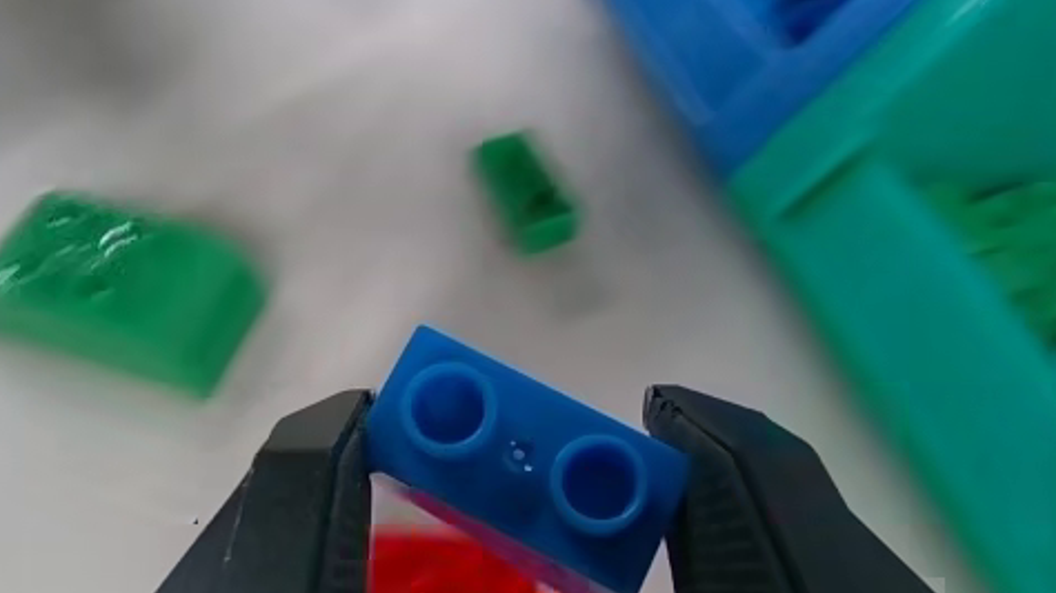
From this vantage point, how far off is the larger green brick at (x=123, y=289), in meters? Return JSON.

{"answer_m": 0.183}

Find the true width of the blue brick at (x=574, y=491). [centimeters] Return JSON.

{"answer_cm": 1.6}

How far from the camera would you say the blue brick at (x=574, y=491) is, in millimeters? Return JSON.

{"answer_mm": 89}

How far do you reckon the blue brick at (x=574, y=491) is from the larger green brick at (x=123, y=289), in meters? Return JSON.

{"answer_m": 0.128}

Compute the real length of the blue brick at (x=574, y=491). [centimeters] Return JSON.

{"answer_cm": 3.2}

